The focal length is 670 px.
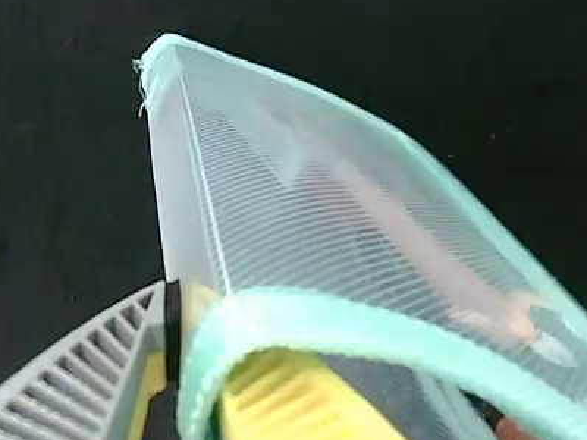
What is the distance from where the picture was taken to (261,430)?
0.091 m

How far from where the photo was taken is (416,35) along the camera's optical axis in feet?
1.046

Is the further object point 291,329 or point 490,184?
point 490,184

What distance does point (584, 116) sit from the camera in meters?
0.335

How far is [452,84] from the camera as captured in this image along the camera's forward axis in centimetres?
32.2

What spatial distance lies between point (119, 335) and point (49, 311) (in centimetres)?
18.7

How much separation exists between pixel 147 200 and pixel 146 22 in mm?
80

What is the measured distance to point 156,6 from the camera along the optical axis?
0.294 metres

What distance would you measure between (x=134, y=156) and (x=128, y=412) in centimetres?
20.6

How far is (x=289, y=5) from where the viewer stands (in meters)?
0.307

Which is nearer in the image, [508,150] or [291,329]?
[291,329]

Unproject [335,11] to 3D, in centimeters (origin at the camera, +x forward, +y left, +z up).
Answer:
(31.1, -1.9, 9.7)

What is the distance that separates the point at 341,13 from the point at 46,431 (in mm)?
263

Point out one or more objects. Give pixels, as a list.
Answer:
- pouch (326, 233)

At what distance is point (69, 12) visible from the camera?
286 millimetres

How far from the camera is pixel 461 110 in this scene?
32.3 cm

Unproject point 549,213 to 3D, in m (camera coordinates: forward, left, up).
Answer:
(0.331, -0.119, 0.003)
